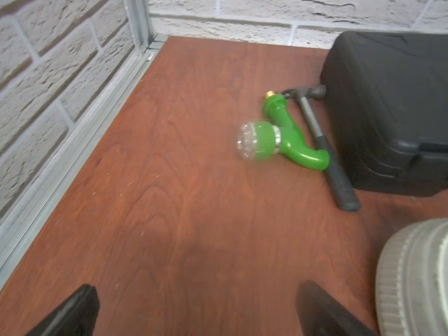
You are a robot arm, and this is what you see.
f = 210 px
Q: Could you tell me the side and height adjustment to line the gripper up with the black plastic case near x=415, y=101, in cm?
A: right 18.5 and up 5.5
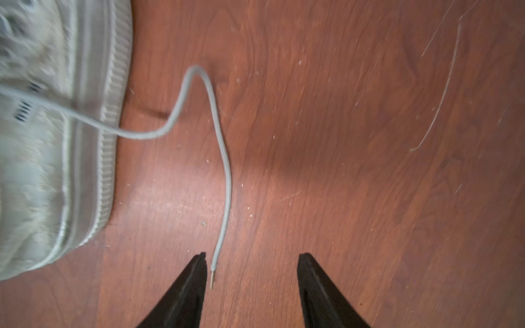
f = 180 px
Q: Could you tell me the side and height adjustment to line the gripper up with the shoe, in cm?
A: left 11.5 and up 9.9
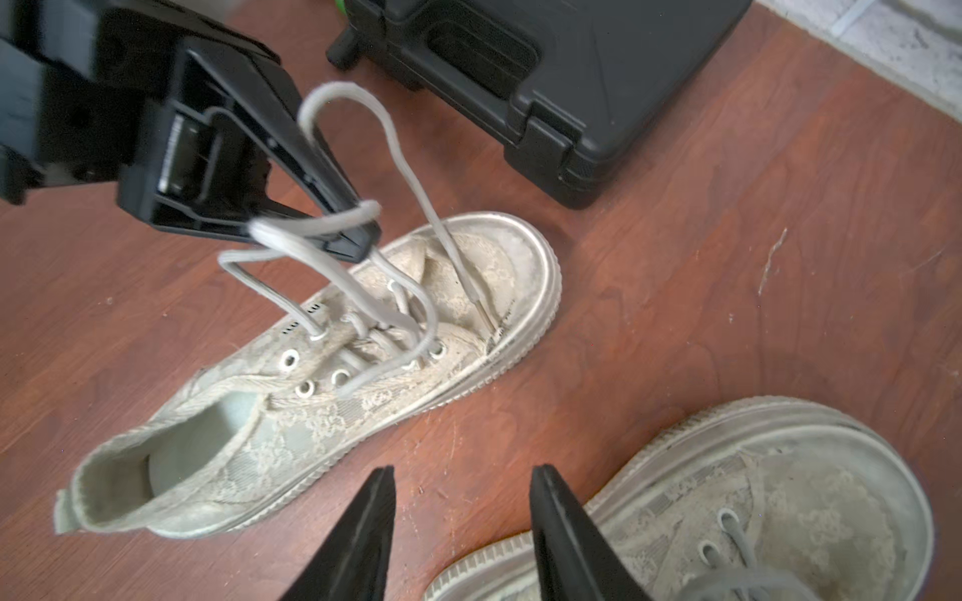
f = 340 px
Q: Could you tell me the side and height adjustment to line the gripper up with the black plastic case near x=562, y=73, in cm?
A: right 5.4 and up 10.7
